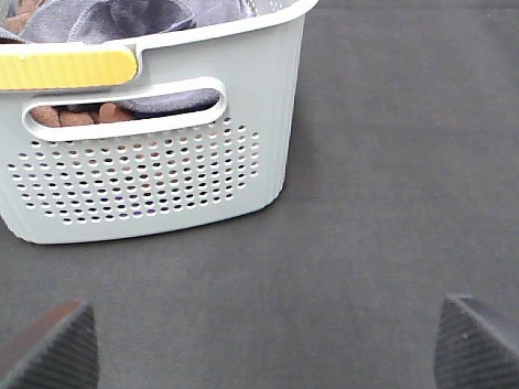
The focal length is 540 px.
### Report the 3D vector pointing from the gripper's fingertips to the yellow grip. Axes: x right, y down, z forward. Units: centimetres.
(-12.9, -9.8, 16.9)

